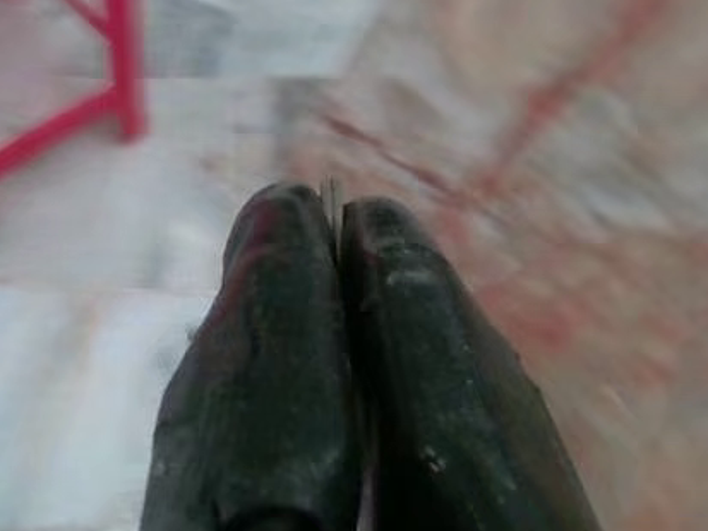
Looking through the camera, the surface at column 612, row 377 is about 536 mm away.
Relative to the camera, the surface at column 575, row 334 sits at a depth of 545 mm.
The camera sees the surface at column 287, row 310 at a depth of 65 mm.
